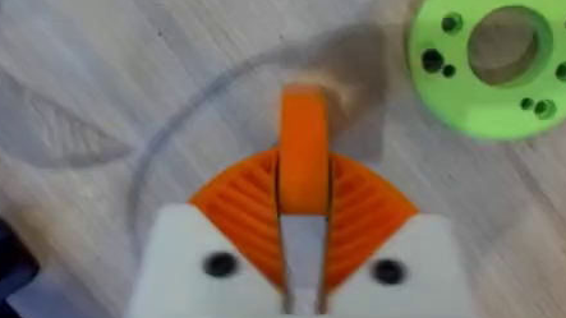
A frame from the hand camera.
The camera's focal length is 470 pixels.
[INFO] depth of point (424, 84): 22.5 centimetres
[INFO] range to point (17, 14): 26.6 centimetres
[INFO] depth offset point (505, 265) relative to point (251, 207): 9.3 centimetres
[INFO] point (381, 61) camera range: 24.4 centimetres
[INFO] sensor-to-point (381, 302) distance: 12.2 centimetres
